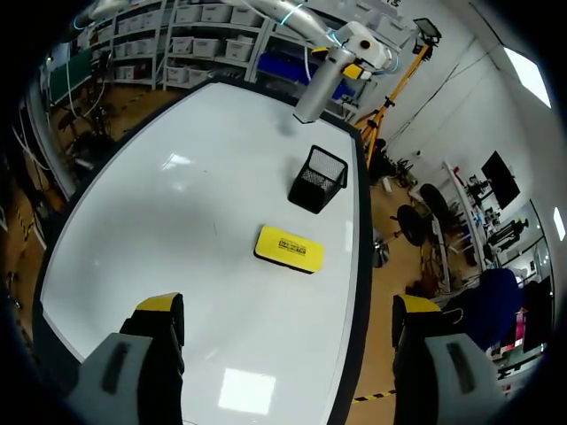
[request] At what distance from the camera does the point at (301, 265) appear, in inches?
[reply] 11.2
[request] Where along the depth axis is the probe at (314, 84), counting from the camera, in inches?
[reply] 11.6
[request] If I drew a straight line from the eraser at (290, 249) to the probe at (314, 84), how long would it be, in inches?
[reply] 12.3
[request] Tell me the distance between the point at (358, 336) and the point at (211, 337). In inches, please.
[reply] 10.0
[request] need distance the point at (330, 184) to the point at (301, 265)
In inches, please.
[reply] 5.5
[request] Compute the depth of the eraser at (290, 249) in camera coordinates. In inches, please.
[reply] 11.4
